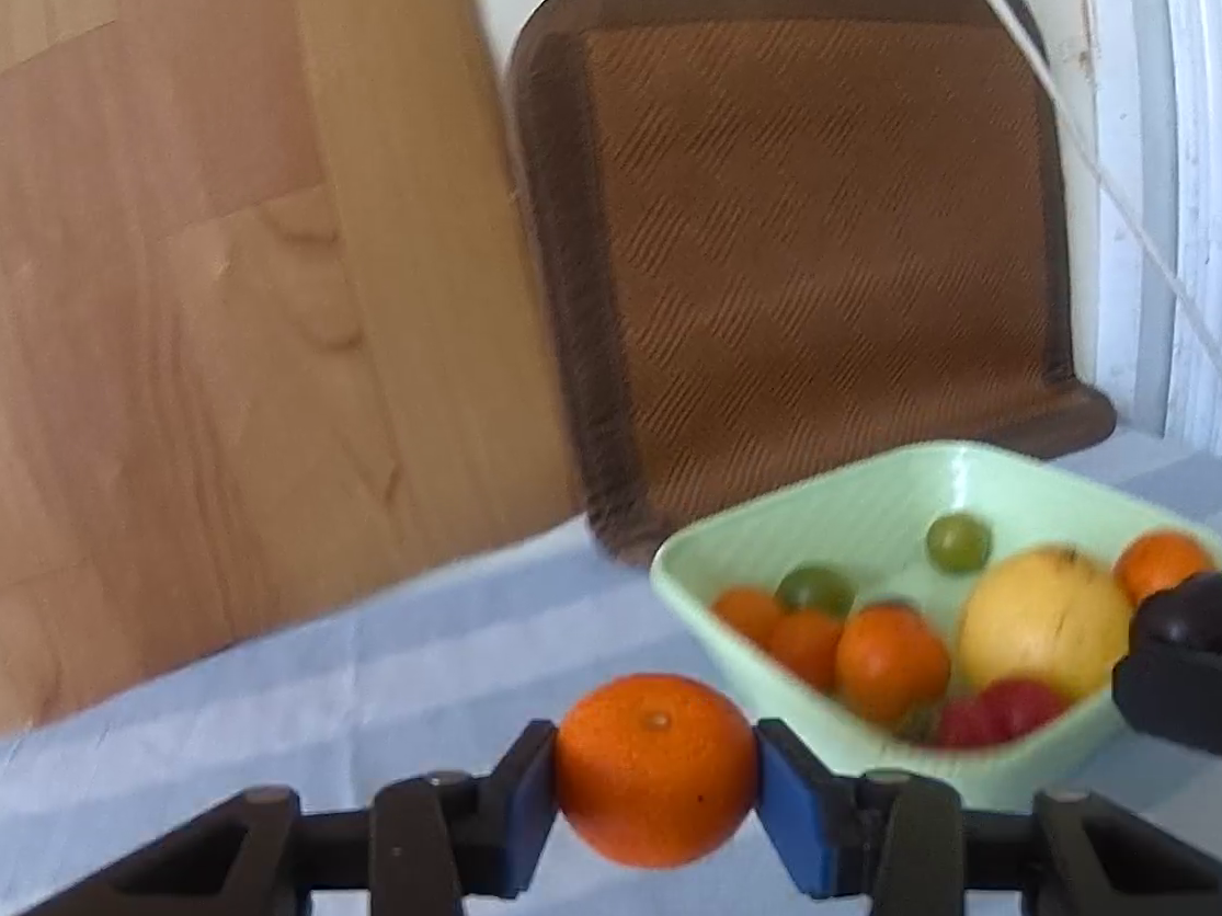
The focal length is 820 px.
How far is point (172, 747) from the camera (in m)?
0.328
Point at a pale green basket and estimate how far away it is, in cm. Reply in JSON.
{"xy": [863, 515], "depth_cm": 35.4}
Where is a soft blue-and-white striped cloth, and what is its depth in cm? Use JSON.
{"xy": [430, 674], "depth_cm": 36.0}
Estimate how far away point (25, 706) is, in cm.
36.3
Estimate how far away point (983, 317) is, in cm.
50.7
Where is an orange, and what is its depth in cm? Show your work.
Pixel: (655, 757)
Edge pixels: (655, 675), (655, 867)
Apparent span = 867 - 675 = 192 px
True span ~ 3.3 cm
Depth = focal length * true span / apparent span = 820 * 3.3 / 192 = 14.1 cm
